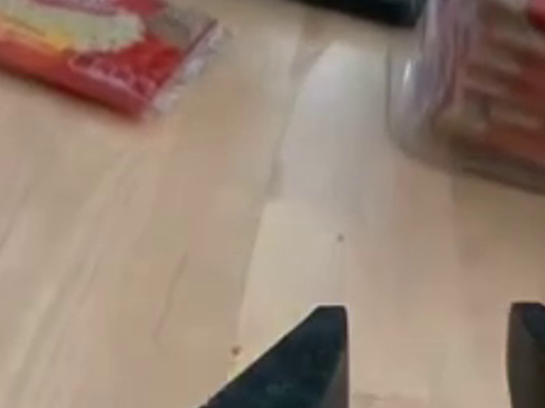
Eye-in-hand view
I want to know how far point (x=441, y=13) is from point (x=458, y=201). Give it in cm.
Roughly 9.7 cm.
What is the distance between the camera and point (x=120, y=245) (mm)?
Looks like 323 mm.
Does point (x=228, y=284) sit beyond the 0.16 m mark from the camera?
yep
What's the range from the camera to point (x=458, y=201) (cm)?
Roughly 39.5 cm from the viewpoint.
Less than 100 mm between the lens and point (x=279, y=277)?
nope
